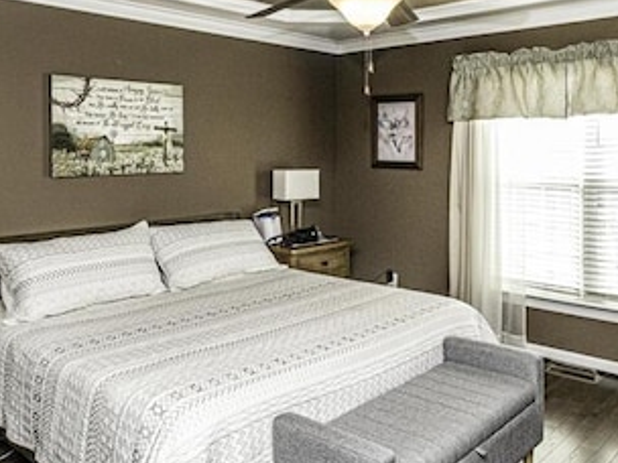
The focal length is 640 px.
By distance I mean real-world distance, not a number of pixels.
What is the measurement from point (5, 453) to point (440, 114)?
3.70 metres

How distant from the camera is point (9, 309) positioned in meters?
3.32

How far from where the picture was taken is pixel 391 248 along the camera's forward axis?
551 centimetres

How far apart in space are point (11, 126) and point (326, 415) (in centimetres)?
254

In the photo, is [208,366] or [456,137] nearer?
[208,366]

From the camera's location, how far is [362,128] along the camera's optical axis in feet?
18.3

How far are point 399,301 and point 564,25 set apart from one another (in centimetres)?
238

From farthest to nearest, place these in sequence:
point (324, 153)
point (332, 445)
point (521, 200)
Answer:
point (324, 153) → point (521, 200) → point (332, 445)

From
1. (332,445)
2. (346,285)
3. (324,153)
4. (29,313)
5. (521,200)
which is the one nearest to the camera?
(332,445)

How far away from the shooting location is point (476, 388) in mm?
2829

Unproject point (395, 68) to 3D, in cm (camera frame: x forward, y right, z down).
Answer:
(530, 74, -141)

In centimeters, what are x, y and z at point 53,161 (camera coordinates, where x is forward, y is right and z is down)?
(392, -156, -44)

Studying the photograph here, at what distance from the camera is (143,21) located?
4.28 metres

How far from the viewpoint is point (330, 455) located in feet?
7.30

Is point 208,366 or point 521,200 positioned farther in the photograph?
point 521,200

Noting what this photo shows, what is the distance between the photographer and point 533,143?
15.0 ft

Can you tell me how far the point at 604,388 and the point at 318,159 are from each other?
9.38ft

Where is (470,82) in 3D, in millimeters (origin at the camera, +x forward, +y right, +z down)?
(4744, 1240, -1150)

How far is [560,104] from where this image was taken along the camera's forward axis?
4.32m

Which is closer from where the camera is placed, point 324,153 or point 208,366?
point 208,366

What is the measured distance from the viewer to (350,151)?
568 centimetres

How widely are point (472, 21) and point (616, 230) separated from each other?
1.83m

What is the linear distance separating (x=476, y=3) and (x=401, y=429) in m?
3.12
